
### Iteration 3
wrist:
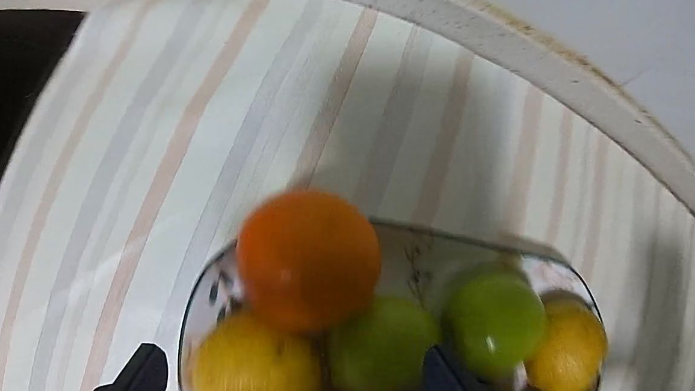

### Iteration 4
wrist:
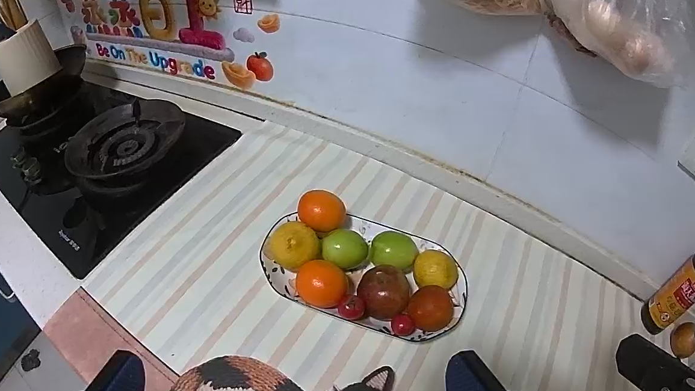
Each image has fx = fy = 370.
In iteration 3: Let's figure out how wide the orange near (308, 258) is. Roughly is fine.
6 centimeters
